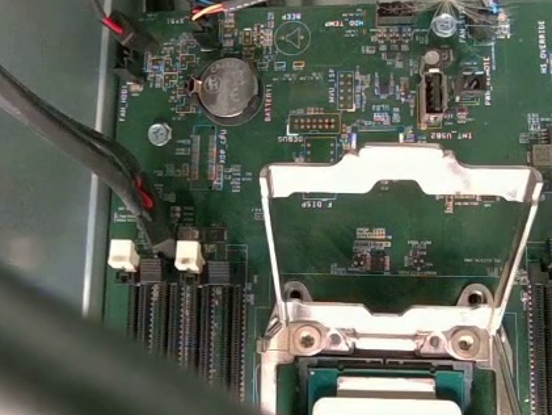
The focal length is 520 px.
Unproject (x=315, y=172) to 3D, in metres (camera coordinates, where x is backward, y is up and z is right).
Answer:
(-0.118, 0.008, 0.009)

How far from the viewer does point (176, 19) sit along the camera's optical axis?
0.588ft

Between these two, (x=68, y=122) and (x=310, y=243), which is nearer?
(x=68, y=122)

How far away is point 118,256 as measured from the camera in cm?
15.6

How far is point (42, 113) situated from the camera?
4.22 inches

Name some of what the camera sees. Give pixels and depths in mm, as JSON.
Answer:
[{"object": "cpu cover", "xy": [403, 168], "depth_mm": 114}]

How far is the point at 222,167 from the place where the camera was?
0.172m

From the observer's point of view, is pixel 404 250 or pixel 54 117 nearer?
pixel 54 117

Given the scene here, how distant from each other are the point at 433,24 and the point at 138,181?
0.346ft

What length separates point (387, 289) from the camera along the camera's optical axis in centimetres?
16.0

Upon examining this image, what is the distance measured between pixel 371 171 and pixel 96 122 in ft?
0.331

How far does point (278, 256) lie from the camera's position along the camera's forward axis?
166 millimetres

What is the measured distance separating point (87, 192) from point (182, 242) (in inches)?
1.56

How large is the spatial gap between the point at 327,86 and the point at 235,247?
61mm

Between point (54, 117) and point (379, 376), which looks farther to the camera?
point (379, 376)

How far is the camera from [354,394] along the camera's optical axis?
15.1 centimetres

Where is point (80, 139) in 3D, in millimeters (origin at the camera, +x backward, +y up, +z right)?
(-116, 15, -43)

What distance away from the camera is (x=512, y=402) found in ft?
0.486
